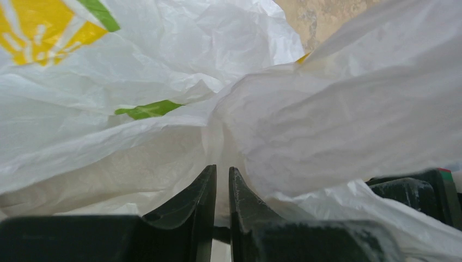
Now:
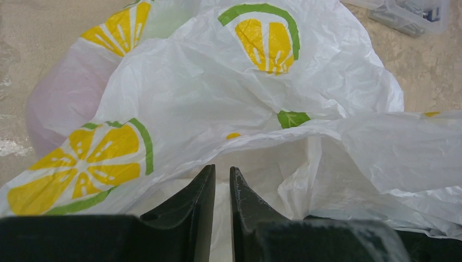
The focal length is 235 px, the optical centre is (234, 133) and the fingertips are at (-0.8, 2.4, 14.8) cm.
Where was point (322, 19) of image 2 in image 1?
out of view
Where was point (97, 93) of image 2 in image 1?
out of view
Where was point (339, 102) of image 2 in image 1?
[210, 75]
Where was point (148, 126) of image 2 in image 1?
out of view
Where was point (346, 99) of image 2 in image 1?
[217, 68]
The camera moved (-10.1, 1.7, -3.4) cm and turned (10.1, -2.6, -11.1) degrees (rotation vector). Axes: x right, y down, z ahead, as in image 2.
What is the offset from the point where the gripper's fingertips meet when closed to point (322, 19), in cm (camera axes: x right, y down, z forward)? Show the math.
In image 1: out of view, so can't triangulate
Depth by eye ≈ 21.5 cm
Right of the camera ≈ 8.2 cm
Down from the camera ≈ -10.5 cm
From the fingertips = (right, down, depth) − fingertips = (8.2, -10.5, 21.5) − (-0.8, 2.4, 14.8) = (9.0, -12.9, 6.7) cm
Between the fingers? no
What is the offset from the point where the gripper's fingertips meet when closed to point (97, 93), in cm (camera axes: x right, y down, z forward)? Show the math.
In image 1: out of view, so can't triangulate
Depth by eye ≈ 18.9 cm
Right of the camera ≈ -11.2 cm
Down from the camera ≈ -3.2 cm
From the fingertips = (right, down, depth) − fingertips = (-11.2, -3.2, 18.9) − (-0.8, 2.4, 14.8) = (-10.4, -5.6, 4.1) cm
Between the fingers? no
